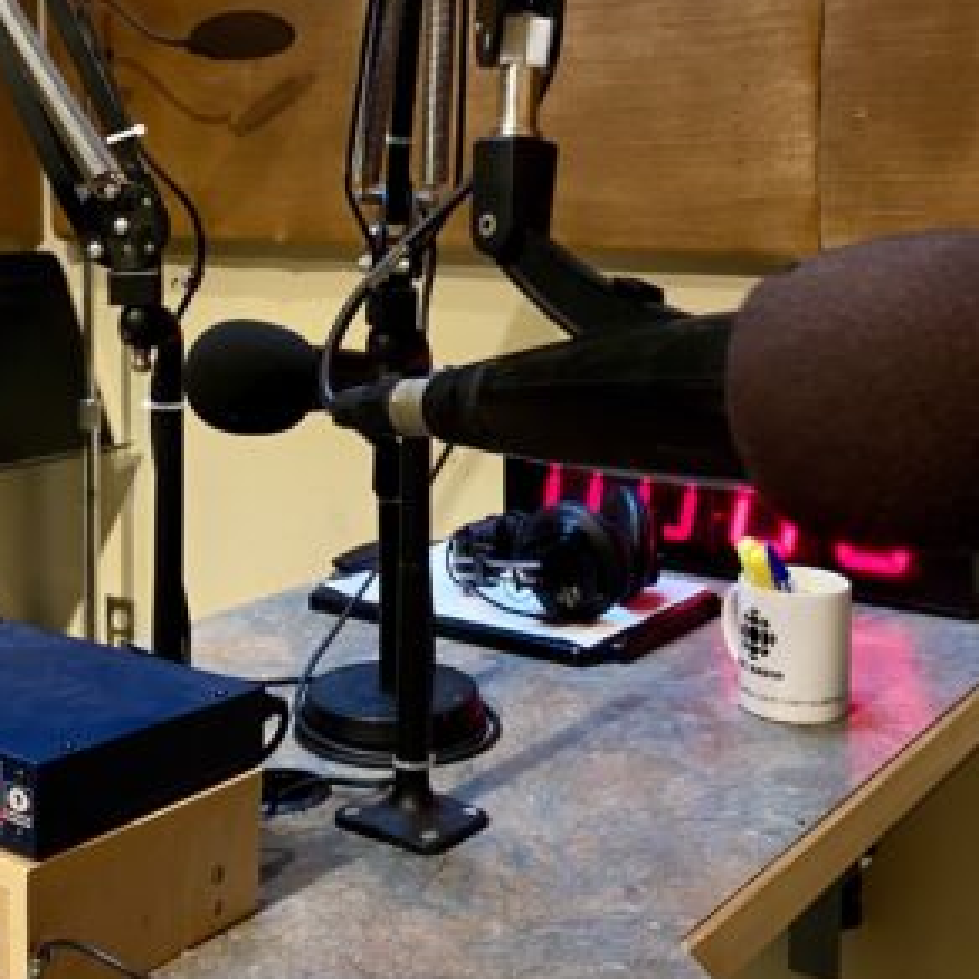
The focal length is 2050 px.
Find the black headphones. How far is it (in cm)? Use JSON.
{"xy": [561, 554], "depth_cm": 170.6}
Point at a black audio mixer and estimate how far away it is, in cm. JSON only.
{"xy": [21, 732], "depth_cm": 113.6}
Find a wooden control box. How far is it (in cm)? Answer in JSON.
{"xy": [15, 896], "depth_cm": 108.7}
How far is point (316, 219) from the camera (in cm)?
250.8
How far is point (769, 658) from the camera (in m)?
1.523
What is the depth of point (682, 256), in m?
2.189
